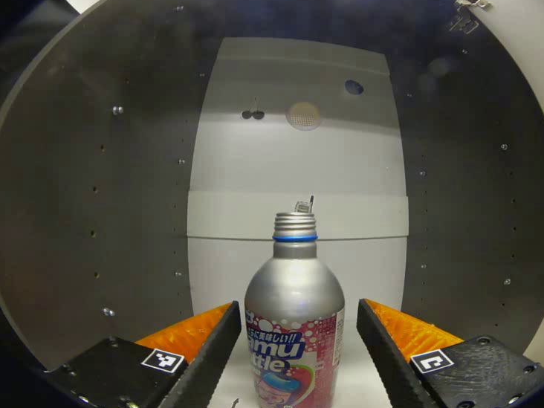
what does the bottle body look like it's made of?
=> Metal, probably aluminium
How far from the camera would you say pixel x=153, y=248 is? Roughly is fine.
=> 21 centimetres
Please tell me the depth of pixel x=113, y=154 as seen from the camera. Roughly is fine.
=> 14 centimetres
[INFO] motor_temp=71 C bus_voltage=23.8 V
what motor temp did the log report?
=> The log reported a motor temp of 71 C.
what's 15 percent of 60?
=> 15 percent of 60 is 9.
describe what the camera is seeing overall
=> A bottle with a colourful label stands upright between two gripper fingers, with its cap off. Behind it is a pale surface with a few small items on it, flanked by dark panels dotted with screws and holes.
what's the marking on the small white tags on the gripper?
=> Each tag has a black and white square fiducial-style pattern.
